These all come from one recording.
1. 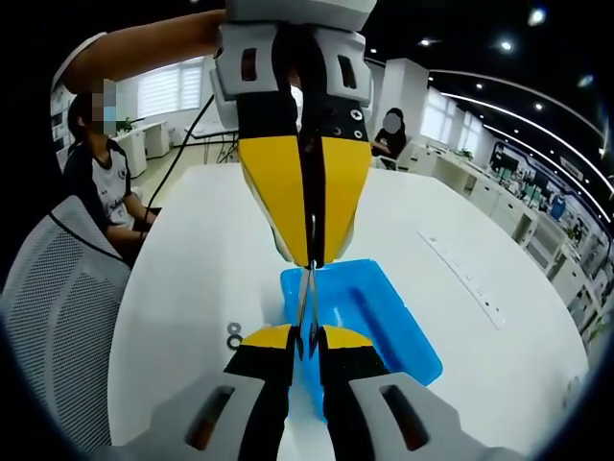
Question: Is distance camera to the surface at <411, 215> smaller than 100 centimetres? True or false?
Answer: True.

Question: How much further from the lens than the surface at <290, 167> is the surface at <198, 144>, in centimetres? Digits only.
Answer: 356.0

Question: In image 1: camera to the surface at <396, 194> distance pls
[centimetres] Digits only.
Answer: 60.0

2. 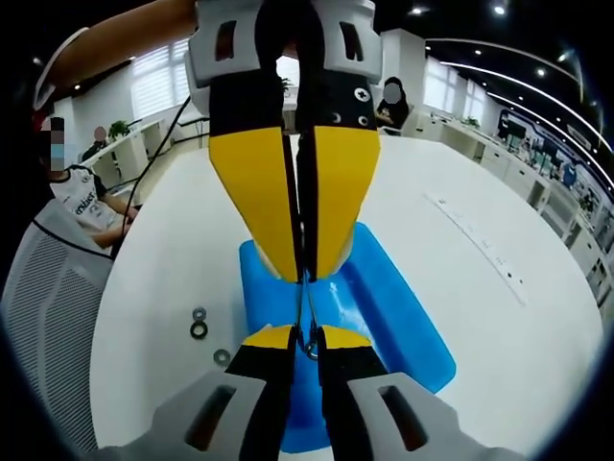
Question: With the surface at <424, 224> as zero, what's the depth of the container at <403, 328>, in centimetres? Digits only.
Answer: -14.6

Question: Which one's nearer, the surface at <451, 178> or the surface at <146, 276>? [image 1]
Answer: surface at <146, 276>

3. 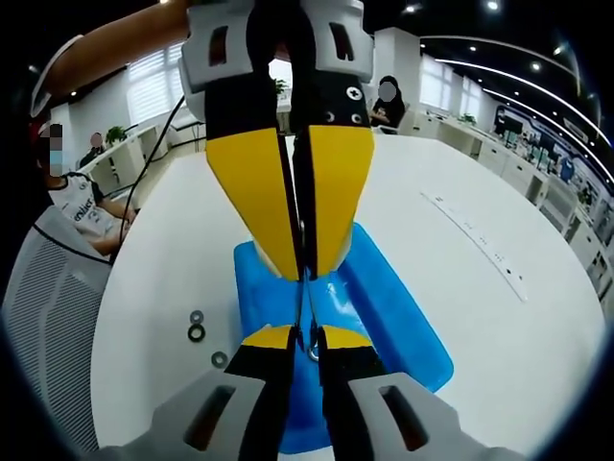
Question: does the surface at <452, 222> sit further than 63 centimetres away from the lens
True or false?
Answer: False.

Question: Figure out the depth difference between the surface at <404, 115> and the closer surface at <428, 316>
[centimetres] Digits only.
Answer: 159.6

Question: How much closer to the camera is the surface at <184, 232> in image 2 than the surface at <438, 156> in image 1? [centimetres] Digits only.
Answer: 209.3

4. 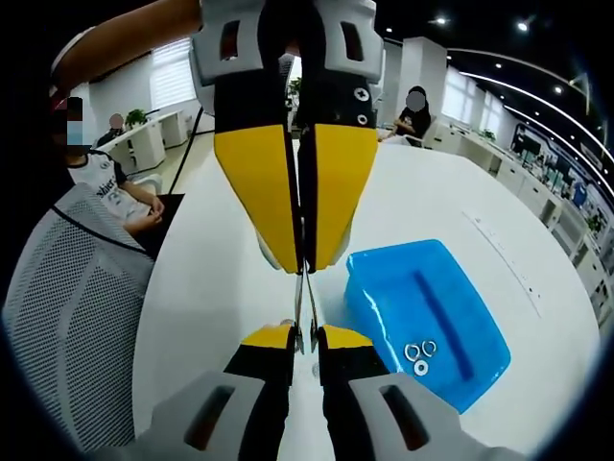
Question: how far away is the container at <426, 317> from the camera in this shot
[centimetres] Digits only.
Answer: 18.0

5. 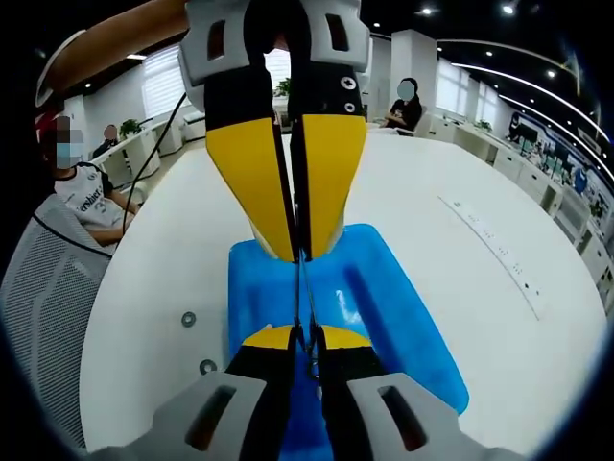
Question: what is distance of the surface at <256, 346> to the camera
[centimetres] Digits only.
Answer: 7.8

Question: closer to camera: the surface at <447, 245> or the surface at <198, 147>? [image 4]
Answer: surface at <447, 245>

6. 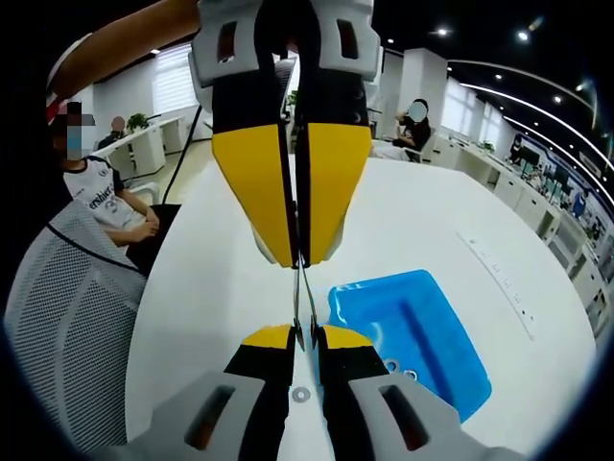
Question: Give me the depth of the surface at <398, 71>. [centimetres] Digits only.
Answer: 299.9

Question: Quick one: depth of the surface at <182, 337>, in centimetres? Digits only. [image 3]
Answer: 14.9

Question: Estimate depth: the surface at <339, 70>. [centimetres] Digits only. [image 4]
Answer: 5.1

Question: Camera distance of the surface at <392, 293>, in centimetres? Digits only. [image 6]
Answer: 20.6

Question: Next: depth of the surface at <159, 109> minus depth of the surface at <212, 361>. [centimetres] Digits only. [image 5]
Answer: 268.9

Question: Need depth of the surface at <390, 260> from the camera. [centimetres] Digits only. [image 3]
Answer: 23.0

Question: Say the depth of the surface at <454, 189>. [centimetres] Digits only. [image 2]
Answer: 39.6

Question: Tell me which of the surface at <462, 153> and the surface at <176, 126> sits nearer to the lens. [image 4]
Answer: surface at <462, 153>

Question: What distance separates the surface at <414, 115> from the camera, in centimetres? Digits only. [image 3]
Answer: 273.6

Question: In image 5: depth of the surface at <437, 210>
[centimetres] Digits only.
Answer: 28.6

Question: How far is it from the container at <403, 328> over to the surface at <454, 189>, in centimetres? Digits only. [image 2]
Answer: 42.3

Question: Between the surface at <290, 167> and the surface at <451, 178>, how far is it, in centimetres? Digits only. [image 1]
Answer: 347.9

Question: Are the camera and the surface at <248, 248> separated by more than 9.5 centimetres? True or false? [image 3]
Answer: True.

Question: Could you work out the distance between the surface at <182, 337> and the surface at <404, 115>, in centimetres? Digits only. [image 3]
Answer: 244.3

